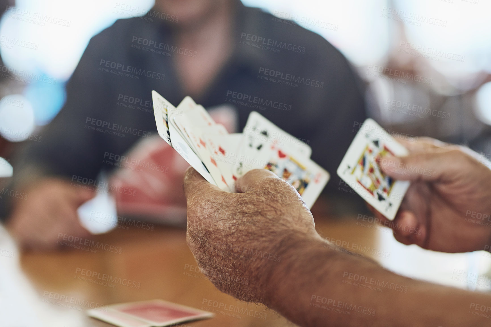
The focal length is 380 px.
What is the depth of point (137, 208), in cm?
47.3
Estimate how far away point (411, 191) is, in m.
0.401
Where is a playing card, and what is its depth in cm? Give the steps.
Location: (370, 171)
Edge pixels: (362, 125), (388, 218)
Size in the image = √((388 − 362)² + (218 − 125)²) = 97 px
Actual size ≈ 10.0 cm
Depth = focal length × actual size / size in the image = 380 × 10.0 / 97 = 39.2 cm
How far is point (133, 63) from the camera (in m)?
0.533
